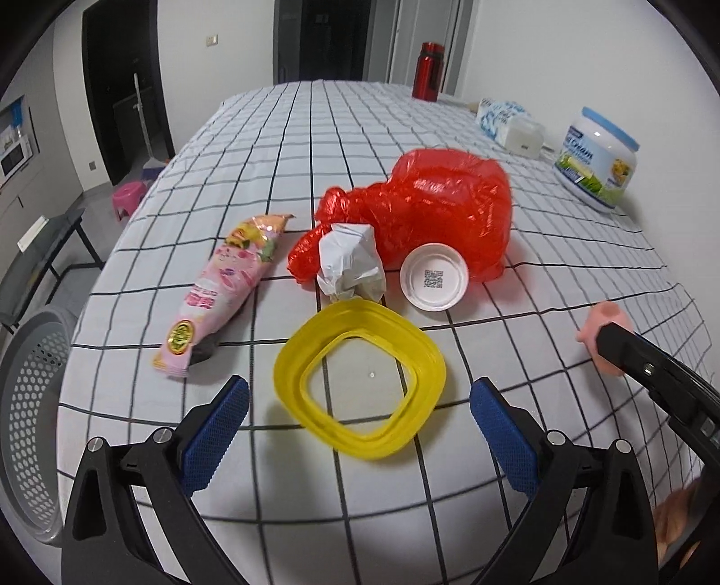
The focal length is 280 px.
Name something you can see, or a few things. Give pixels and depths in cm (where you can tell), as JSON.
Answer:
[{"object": "table", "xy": [563, 279], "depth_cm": 20.2}, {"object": "yellow lid", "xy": [360, 377], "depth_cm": 13.8}, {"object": "gray basket", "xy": [32, 419]}]

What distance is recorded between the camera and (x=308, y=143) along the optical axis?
316 mm

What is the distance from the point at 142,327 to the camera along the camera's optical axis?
0.138 m

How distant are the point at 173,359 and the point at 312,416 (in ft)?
0.250

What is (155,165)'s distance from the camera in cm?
146.9

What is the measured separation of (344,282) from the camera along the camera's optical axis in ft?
0.443

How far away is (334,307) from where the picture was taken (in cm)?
14.1

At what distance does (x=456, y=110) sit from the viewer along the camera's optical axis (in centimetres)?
58.7

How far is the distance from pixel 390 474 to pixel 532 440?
0.070 meters

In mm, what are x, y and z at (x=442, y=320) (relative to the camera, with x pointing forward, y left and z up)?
(164, -50, -12)

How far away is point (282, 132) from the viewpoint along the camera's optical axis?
1.123 ft

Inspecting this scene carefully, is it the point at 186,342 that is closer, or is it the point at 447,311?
the point at 186,342

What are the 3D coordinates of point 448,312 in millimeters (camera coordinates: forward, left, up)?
(168, -55, -8)

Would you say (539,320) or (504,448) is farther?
(539,320)

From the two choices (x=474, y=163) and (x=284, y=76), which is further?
(x=284, y=76)

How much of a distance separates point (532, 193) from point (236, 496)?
42.9 cm

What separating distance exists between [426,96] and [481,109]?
0.705 ft

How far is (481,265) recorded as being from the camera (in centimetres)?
15.6
